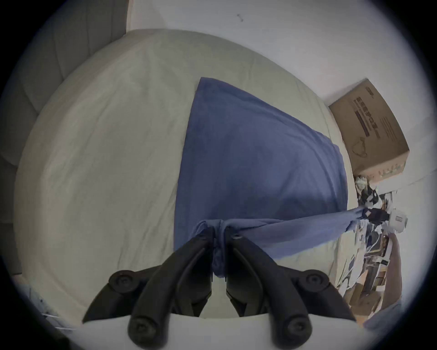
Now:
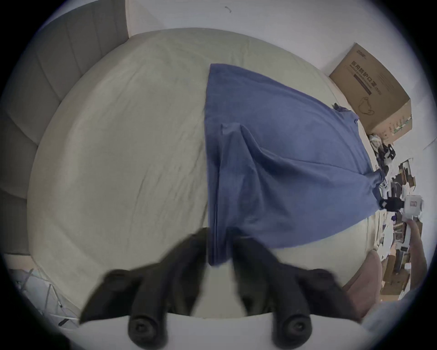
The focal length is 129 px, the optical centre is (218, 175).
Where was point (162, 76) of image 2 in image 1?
[129, 124]
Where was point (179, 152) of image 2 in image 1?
[144, 250]
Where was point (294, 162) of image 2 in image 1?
hidden
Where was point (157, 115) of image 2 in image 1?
[119, 199]
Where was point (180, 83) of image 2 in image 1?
[148, 143]
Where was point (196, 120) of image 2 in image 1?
[160, 214]
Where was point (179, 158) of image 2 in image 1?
[145, 256]
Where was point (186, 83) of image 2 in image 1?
[155, 144]
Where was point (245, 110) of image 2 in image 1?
[218, 196]
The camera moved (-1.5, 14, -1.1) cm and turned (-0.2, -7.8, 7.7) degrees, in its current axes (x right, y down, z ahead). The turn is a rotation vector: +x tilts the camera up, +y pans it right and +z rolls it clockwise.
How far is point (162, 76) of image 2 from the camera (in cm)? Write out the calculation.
Match in image 1: (129, 124)
Lens distortion: too large to triangulate
Estimated depth ≈ 20.1 cm
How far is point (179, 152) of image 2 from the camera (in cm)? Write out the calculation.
Match in image 1: (144, 250)
Lens distortion: too large to triangulate
Estimated depth ≈ 15.8 cm
